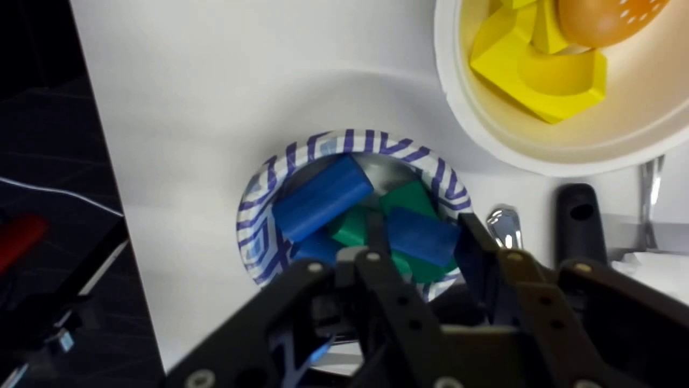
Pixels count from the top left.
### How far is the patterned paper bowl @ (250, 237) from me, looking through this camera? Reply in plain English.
It's roughly 21.1 centimetres from the lens.

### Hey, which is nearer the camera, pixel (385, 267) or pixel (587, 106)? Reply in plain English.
Looks like pixel (385, 267).

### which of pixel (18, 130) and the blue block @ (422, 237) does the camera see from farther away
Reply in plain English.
Pixel (18, 130) is the farther one.

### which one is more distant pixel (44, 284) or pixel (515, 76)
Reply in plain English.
Farther: pixel (44, 284)

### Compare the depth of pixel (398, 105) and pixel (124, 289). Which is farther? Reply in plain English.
Pixel (124, 289) lies farther out.

